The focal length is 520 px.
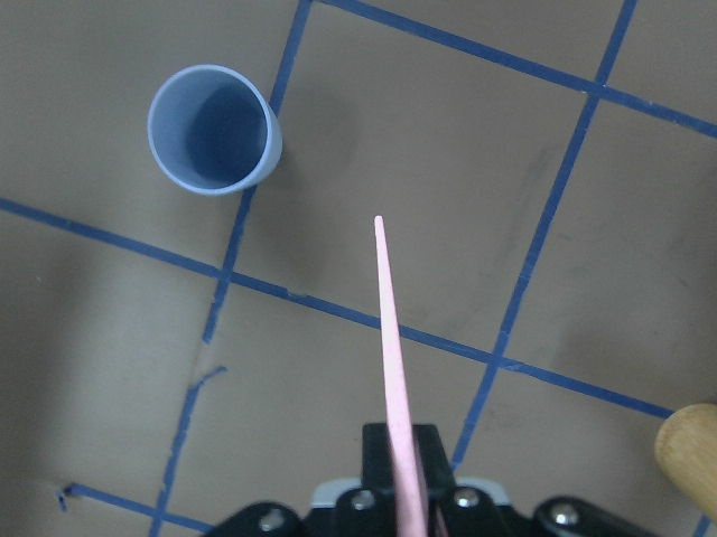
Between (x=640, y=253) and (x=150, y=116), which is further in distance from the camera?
(x=640, y=253)

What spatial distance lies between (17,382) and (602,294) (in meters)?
0.52

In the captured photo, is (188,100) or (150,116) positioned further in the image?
(188,100)

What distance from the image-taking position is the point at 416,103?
1.374 feet

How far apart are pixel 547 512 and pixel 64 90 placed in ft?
1.54

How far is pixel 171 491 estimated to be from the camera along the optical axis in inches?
18.90

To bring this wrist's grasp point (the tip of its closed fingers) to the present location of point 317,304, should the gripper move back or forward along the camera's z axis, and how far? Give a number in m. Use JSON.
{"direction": "forward", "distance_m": 0.288}

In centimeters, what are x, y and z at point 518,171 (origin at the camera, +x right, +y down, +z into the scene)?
(12.6, -7.7, 42.6)

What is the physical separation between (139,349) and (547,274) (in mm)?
361

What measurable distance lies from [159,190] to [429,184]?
226mm

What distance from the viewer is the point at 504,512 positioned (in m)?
0.12

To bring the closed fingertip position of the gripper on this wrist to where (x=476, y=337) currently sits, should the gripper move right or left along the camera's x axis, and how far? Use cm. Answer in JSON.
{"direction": "right", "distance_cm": 8.6}

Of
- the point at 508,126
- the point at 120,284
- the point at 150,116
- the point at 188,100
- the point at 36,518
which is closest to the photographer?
the point at 150,116

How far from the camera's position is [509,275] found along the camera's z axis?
44.0 cm

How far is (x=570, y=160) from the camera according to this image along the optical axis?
42.3cm

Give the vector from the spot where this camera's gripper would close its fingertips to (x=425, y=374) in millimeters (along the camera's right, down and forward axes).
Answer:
(42, 36, 297)

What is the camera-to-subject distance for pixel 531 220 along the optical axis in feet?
1.42

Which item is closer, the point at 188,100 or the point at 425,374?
the point at 188,100

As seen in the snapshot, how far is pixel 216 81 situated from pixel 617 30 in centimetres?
31.1

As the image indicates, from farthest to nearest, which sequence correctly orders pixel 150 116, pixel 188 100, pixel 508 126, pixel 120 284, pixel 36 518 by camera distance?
1. pixel 36 518
2. pixel 120 284
3. pixel 508 126
4. pixel 188 100
5. pixel 150 116

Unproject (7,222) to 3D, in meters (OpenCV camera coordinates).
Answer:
(-0.307, -0.037, 0.442)

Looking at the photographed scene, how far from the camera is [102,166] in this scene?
433mm

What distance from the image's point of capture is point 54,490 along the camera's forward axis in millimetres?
483

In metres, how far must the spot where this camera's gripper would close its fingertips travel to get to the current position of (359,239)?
0.29

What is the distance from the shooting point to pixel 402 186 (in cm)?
43.0

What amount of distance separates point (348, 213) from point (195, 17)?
198mm

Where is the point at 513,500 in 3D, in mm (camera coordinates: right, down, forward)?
(136, 216, 474)
